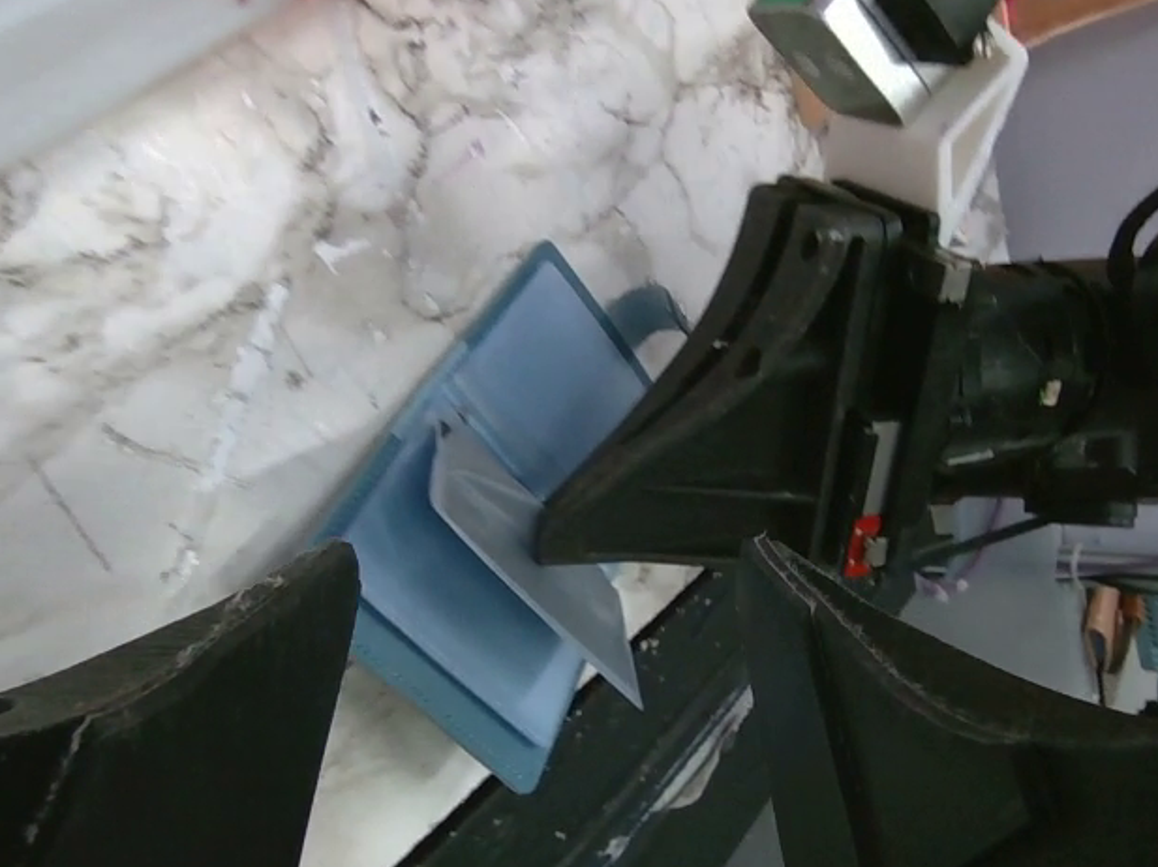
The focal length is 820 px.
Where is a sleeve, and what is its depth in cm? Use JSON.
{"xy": [518, 548], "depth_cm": 23.1}
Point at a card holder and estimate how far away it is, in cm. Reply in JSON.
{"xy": [434, 595], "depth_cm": 23.1}
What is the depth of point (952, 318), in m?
0.19
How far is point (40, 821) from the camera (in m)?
0.06
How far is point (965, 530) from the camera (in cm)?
59.1
